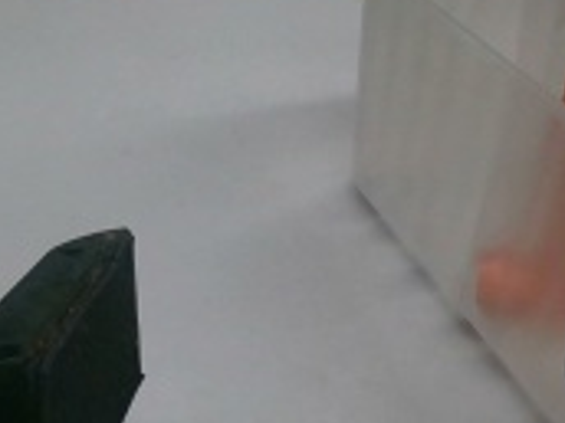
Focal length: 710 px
tub (x, y)	[464, 142]
